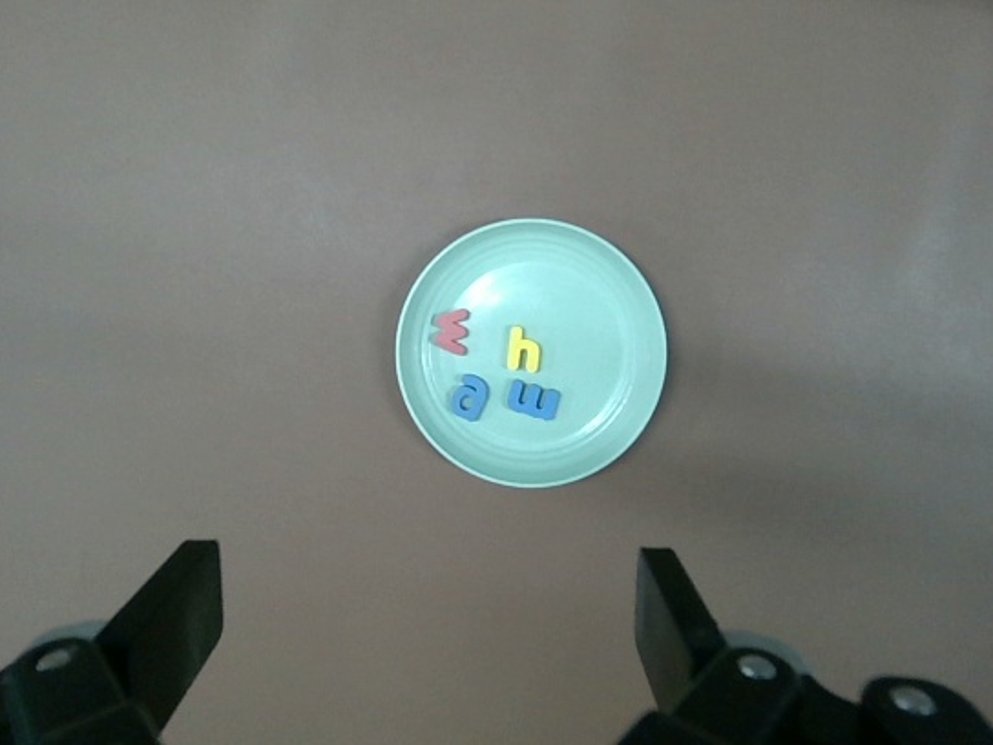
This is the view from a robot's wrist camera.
Does the green plate @ column 530, row 353 lie left or right of the jaws?

right

How far ahead, along the approach direction, is the green plate @ column 530, row 353 from the gripper fingers? Measure in centimeters. Number only.

37.5

